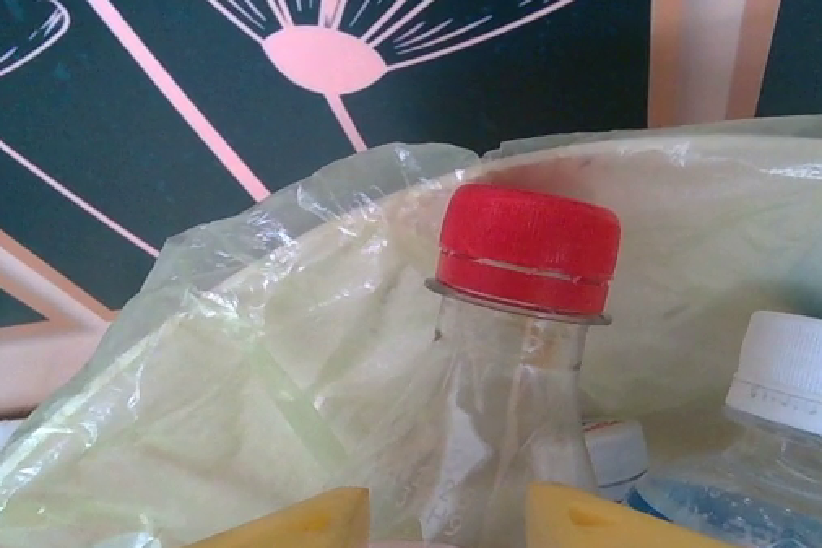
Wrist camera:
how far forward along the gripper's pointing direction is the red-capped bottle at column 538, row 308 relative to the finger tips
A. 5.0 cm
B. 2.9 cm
B.

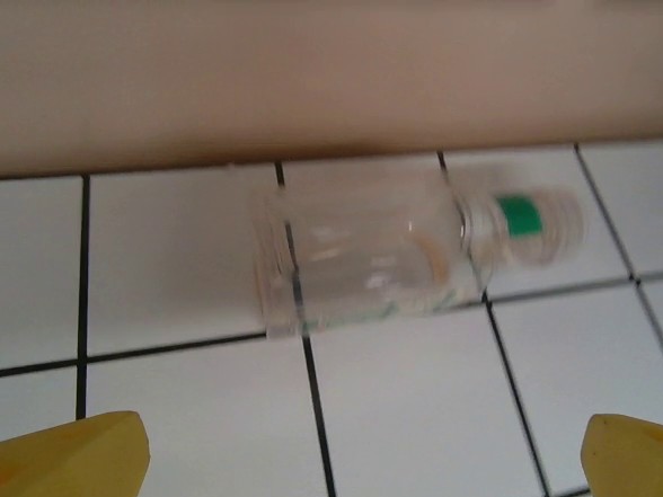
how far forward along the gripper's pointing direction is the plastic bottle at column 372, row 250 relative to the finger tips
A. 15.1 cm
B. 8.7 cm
A.

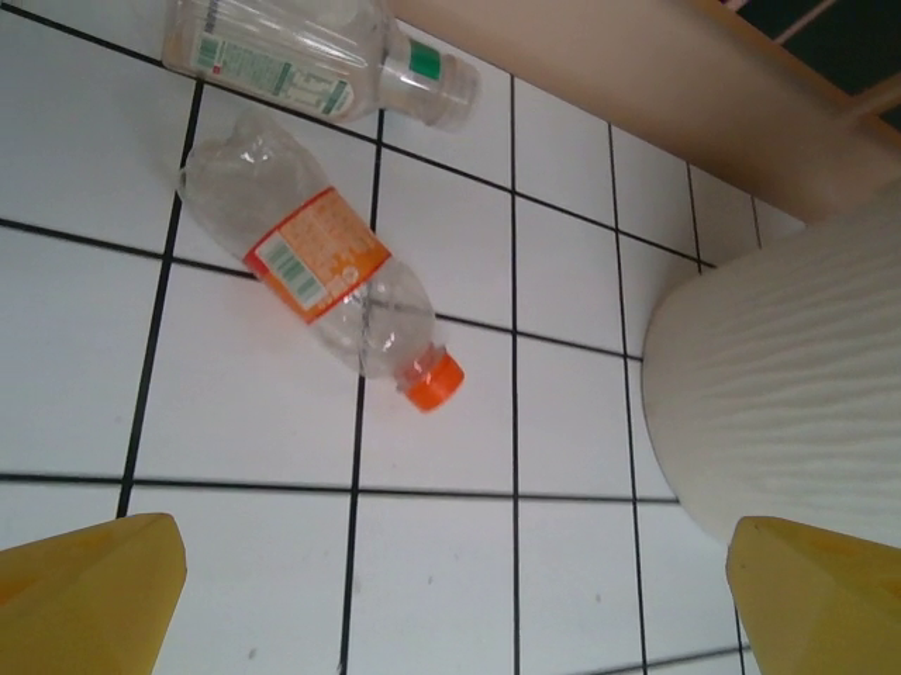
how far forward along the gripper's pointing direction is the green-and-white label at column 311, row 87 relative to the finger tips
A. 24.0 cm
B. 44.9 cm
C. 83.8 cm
A.

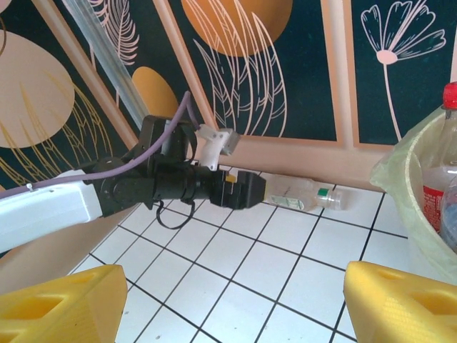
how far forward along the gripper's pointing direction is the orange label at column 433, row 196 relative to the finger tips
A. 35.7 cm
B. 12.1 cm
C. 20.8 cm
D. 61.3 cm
B.

